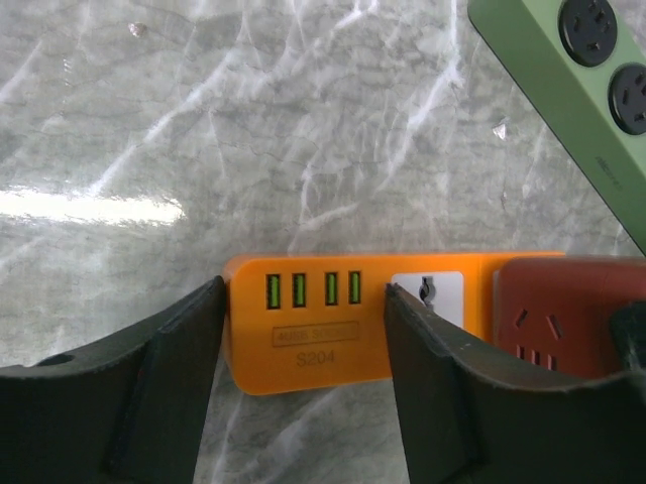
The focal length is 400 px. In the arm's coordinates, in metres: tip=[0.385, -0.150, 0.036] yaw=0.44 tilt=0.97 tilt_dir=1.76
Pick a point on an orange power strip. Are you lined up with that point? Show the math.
Orange power strip: at (304, 330)
Spot straight below the gripper: (306, 291)
Error right in the image: about -0.002 m
Error up in the image: about -0.014 m
Image right, in the arm's axes = (cos(yaw), sin(yaw)) = (cos(0.44), sin(0.44)) = (0.905, 0.426)
Image up, in the arm's axes = (-sin(yaw), cos(yaw)) = (-0.426, 0.905)
Move = error right * image right + error up * image up = -0.002 * (0.905, 0.426) + (-0.014) * (-0.426, 0.905) = (0.004, -0.014) m
Goal = tip + move = (0.385, -0.150) + (0.004, -0.014) = (0.389, -0.164) m
Distance to move = sqrt(0.004^2 + (-0.014)^2) = 0.015 m
Lined up (within 0.02 m)? 0.015 < 0.02, so yes
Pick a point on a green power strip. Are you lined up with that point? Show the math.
Green power strip: at (570, 52)
Spot straight below the gripper: (306, 291)
Error right in the image: about 0.128 m
Error up in the image: about 0.111 m
Image right, in the arm's axes = (cos(yaw), sin(yaw)) = (cos(0.44), sin(0.44)) = (0.905, 0.426)
Image up, in the arm's axes = (-sin(yaw), cos(yaw)) = (-0.426, 0.905)
Move = error right * image right + error up * image up = 0.128 * (0.905, 0.426) + 0.111 * (-0.426, 0.905) = (0.069, 0.155) m
Goal = tip + move = (0.385, -0.150) + (0.069, 0.155) = (0.454, 0.005) m
Distance to move = sqrt(0.069^2 + 0.155^2) = 0.170 m
Lined up (within 0.02 m)? 0.170 >= 0.02, so no
